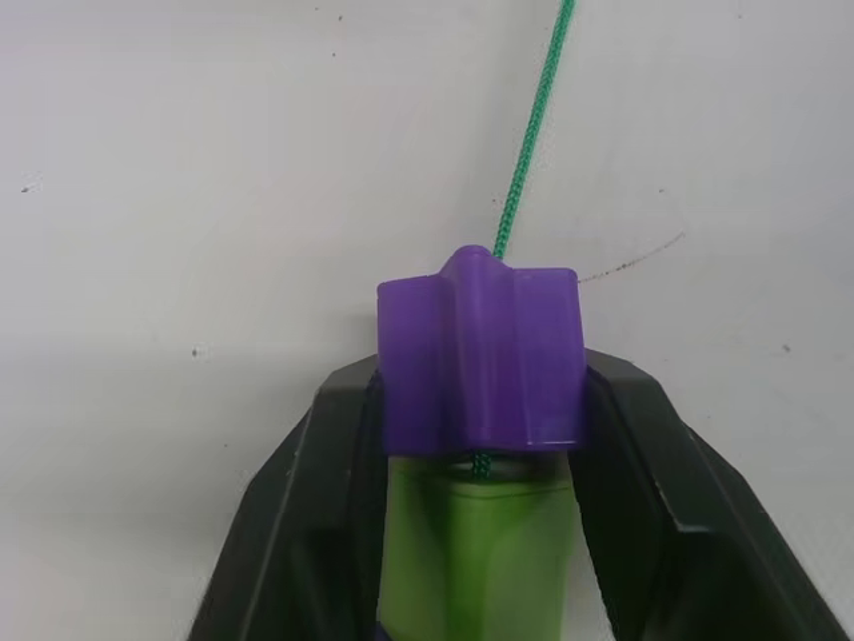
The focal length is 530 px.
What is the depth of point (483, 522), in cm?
8.0
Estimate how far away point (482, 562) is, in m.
0.080
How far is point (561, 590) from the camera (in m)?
0.090
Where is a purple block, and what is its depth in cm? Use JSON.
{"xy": [482, 343], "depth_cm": 7.8}
